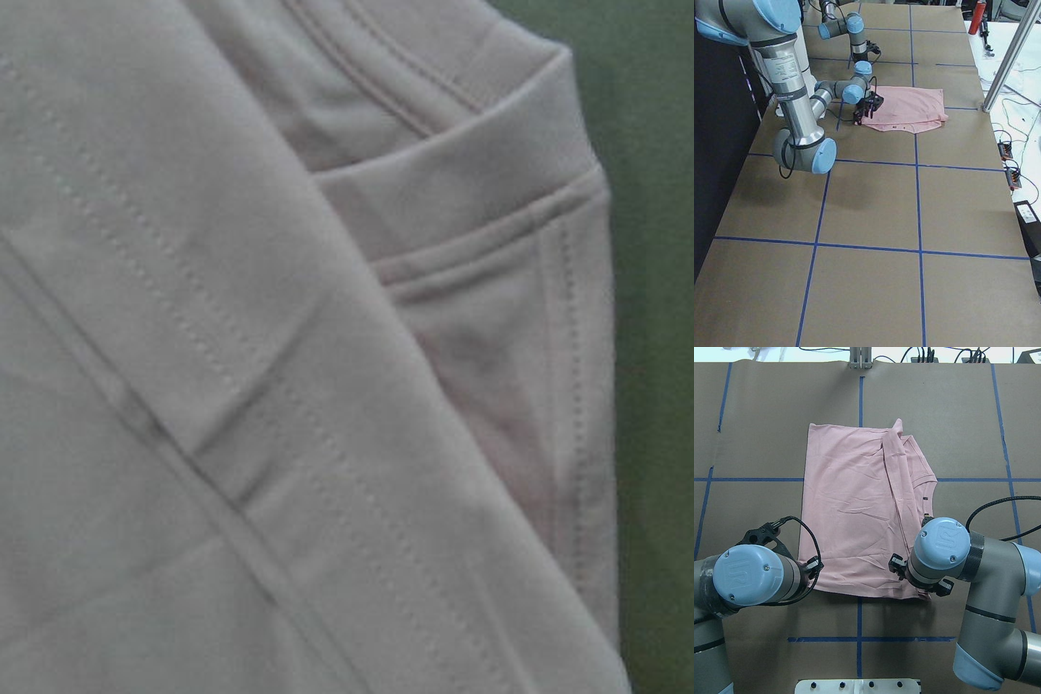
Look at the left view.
Prompt: At what distance from the camera does the stitched hem at column 558, row 476 appear (millimetres)?
Response: 138

Prompt: At what distance from the camera does the point at column 248, row 558 appear (millimetres)?
Response: 141

Prompt: At what distance from the camera does the point at column 509, row 663 appear (millimetres)?
Response: 135

Prompt: At what distance from the camera does the point at column 22, row 248 appear (millimetres)?
Response: 143

Prompt: At what distance from the camera does the point at column 297, row 203 appear (millimetres)?
Response: 141

Prompt: At what distance from the camera does the point at column 680, row 459 appear (millimetres)?
Response: 137

Prompt: How far apart, point to point, are the point at column 644, row 287 and the point at column 680, row 459 (millimetres)?
Response: 29

Prompt: what is distance of the point at column 644, row 287 to the camera
(in millimetres)
Response: 137

